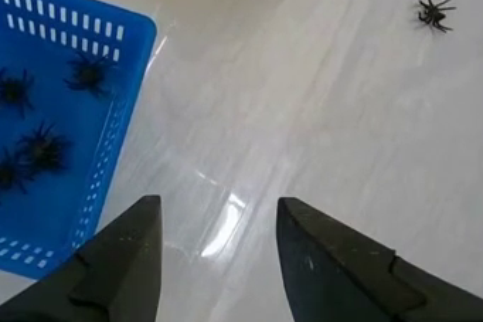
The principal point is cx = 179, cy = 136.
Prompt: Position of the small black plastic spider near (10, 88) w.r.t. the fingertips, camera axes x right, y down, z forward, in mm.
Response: (-119, -50, 186)

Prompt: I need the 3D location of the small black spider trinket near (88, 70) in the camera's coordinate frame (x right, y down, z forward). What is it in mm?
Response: (-60, -44, 305)

